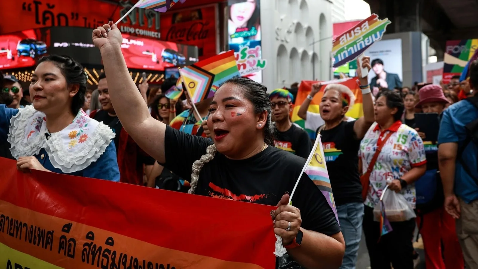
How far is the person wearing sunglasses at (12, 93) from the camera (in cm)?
484.4
